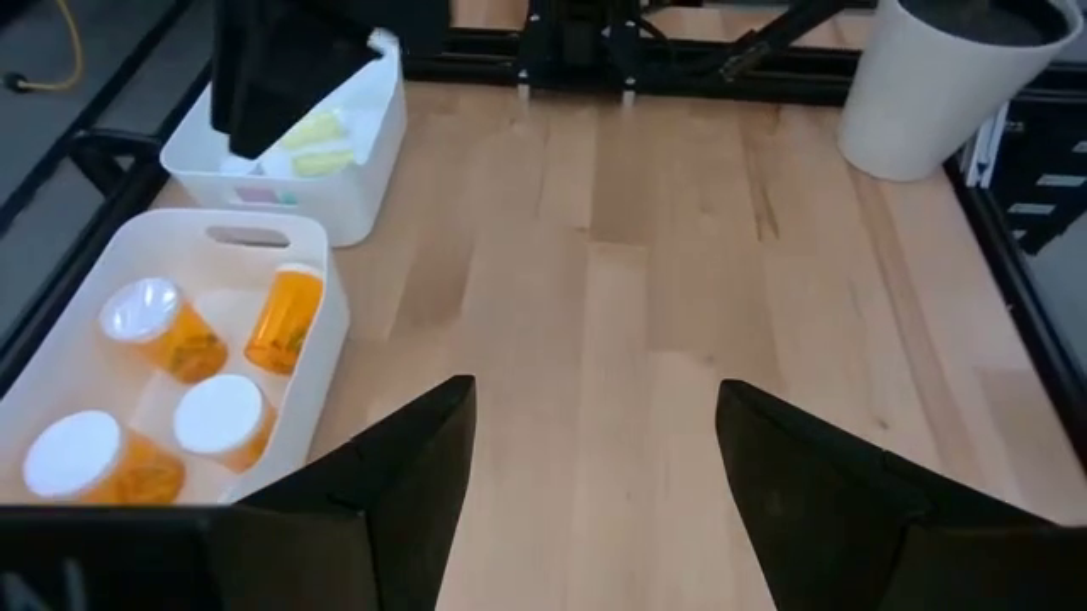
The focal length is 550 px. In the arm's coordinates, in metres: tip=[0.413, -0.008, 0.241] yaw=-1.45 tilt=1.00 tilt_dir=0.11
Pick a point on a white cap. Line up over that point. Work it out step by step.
White cap: pixel (73, 455)
Where the gripper would land: below the image
Offset right in the image: about -0.253 m
Offset up in the image: about 0.059 m
Image right, in the arm's axes = (cos(yaw), sin(yaw)) = (cos(-1.45), sin(-1.45)) = (0.121, -0.993)
Image up, in the arm's axes = (-sin(yaw), cos(yaw)) = (0.993, 0.121)
Move = offset right * image right + offset up * image up = -0.253 * (0.121, -0.993) + 0.059 * (0.993, 0.121) = (0.028, 0.258) m
New position = tip + move = (0.413, -0.008) + (0.028, 0.258) = (0.441, 0.250) m
Length of the move = sqrt(0.028^2 + 0.258^2) = 0.260 m
Lined up before the move (within 0.02 m)? 0.260 >= 0.02, so no
